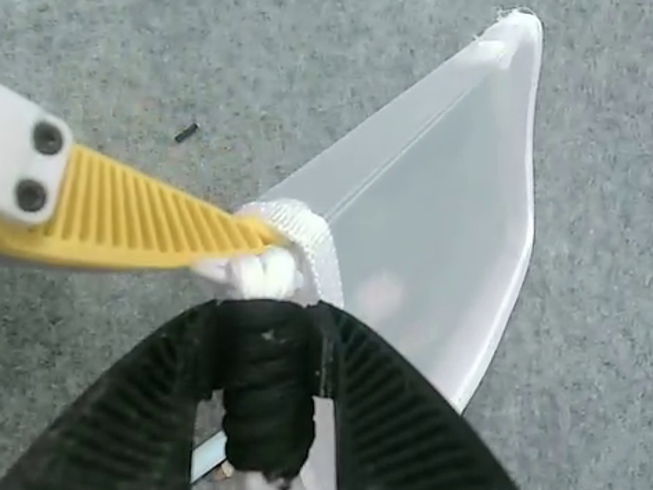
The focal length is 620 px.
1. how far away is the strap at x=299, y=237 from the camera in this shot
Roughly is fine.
6 inches
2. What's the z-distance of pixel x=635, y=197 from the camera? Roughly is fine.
14 inches
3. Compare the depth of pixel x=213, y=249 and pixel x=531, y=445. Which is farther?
Pixel x=531, y=445
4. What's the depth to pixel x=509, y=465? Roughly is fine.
13 inches
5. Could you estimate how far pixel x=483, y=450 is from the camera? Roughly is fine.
4 inches
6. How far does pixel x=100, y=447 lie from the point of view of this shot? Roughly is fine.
3 inches
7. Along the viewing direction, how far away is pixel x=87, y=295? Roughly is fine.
12 inches
